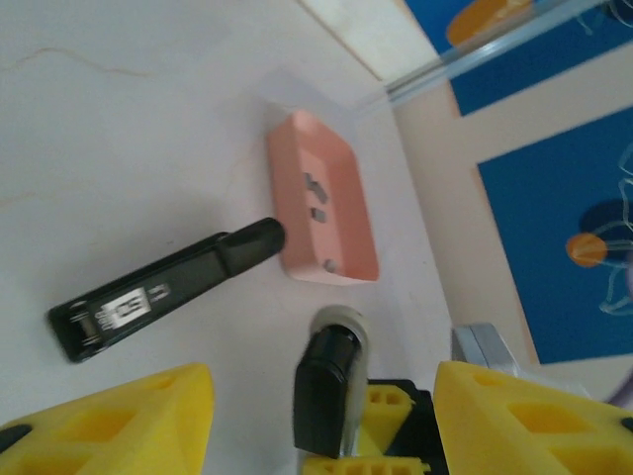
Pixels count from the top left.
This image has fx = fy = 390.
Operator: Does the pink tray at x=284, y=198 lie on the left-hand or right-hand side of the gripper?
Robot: left
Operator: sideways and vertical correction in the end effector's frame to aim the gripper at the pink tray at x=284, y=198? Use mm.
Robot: left by 36 / down by 59
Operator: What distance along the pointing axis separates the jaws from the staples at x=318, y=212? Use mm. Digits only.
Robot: 348
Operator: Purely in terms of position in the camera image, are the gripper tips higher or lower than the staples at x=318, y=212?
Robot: lower
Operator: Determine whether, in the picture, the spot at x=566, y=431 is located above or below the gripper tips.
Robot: below
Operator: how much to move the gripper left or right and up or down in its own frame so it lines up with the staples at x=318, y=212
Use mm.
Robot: left by 2 / down by 97
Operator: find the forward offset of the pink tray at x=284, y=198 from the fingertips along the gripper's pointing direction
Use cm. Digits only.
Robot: 29.1
